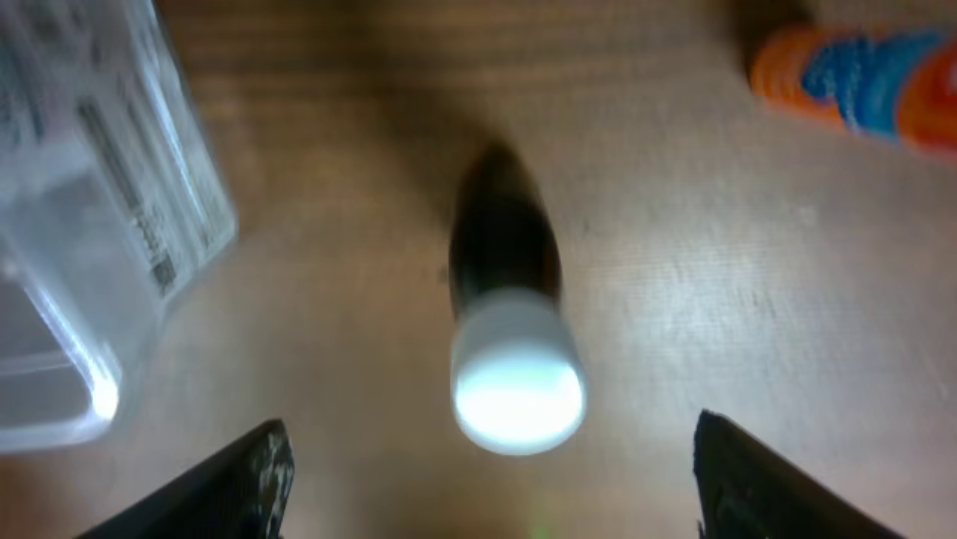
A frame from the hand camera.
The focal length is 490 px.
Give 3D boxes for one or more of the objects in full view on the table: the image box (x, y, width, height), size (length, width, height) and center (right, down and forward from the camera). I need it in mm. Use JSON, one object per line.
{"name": "black bottle with white cap", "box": [449, 145, 137, 310], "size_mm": [38, 30, 112], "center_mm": [8, -2, 149]}

